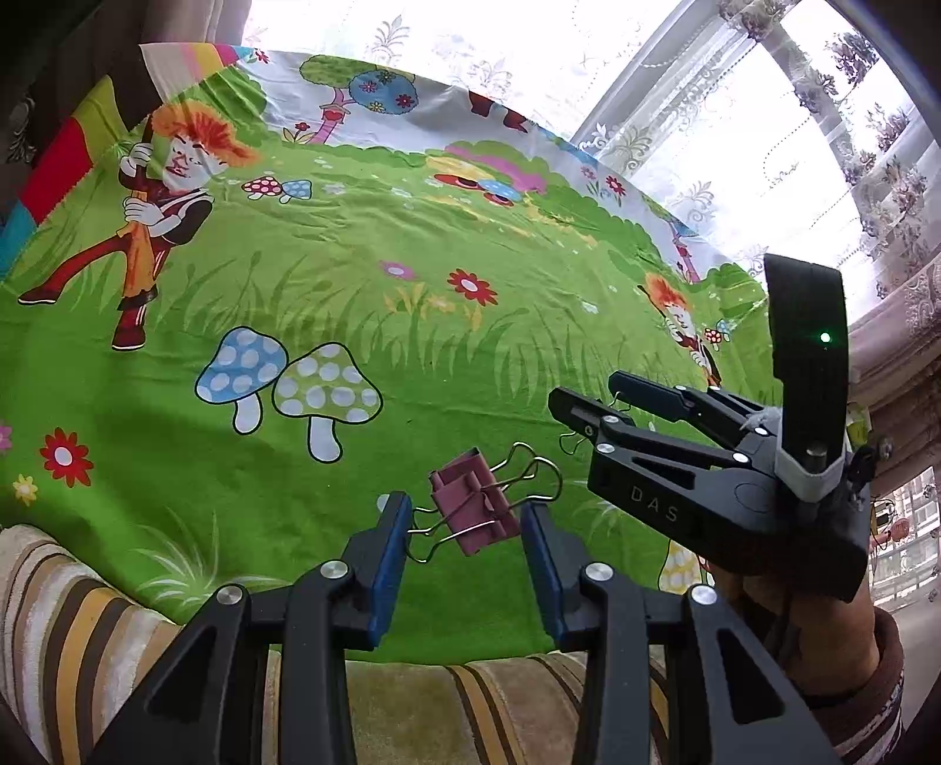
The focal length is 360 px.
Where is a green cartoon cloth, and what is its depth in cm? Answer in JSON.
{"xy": [321, 277], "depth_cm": 21.3}
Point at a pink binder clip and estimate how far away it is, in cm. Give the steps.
Location: (469, 498)
Edge pixels: (458, 455), (496, 541)
Span in pixels = √((496 − 458)² + (541 − 455)²) = 94 px
Physical span ≈ 3.0 cm
Depth = focal length × physical span / span in pixels = 360 × 3.0 / 94 = 11.5 cm
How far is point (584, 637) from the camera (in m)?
0.063
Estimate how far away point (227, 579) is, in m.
0.121
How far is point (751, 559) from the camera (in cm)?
8.0
